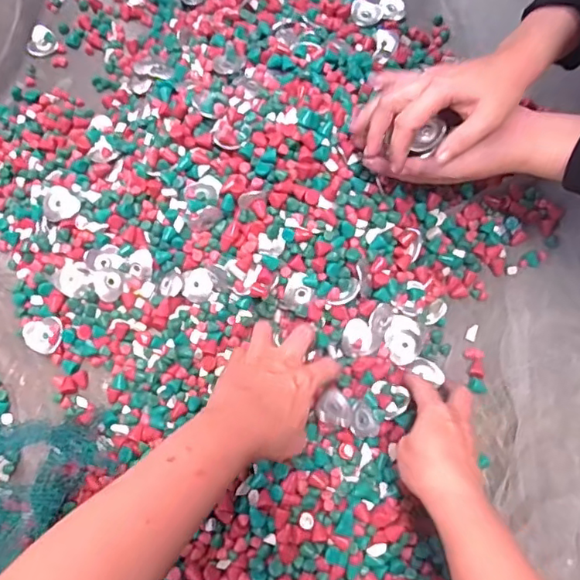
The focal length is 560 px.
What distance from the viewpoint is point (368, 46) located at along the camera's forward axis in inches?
24.35

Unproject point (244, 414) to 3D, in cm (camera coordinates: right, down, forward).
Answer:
(-3.3, 9.1, 40.8)

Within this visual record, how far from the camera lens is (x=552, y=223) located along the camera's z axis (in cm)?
58.0

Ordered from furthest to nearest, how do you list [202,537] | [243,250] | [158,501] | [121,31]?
[121,31], [243,250], [202,537], [158,501]

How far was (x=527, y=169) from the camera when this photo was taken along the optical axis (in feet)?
1.590

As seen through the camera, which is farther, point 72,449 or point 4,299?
point 4,299

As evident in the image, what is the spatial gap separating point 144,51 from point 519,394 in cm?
54.1

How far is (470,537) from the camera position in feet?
1.158

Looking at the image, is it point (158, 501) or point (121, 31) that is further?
point (121, 31)

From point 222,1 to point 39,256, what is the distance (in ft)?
1.158

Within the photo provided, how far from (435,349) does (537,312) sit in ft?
0.350

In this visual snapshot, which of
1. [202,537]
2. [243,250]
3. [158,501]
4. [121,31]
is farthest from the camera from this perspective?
[121,31]

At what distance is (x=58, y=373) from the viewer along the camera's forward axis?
0.539 m

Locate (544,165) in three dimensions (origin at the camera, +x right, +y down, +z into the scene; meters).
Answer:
(0.215, -0.105, 0.472)

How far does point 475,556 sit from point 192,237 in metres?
0.367

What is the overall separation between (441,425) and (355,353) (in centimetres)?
11.5

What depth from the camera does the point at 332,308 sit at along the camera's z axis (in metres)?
0.529

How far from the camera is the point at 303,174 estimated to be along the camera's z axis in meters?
0.530

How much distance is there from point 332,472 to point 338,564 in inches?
2.88

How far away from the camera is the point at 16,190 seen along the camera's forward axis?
0.575 metres

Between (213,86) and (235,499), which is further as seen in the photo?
(213,86)

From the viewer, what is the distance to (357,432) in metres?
0.502

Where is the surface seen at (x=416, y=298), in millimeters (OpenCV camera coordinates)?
(122, 9, 538)
